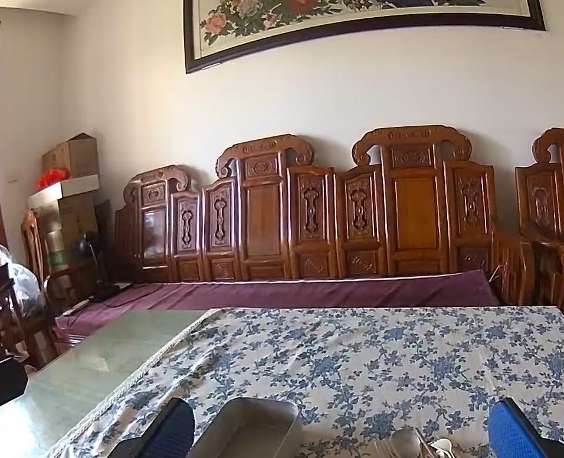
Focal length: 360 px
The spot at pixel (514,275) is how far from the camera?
about 0.953 meters

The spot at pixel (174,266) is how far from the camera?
about 1.965 meters

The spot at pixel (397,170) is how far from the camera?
about 1.517 meters

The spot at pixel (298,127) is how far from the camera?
about 1.713 meters

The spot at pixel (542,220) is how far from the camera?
about 1.253 meters

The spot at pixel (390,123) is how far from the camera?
about 1.548 meters

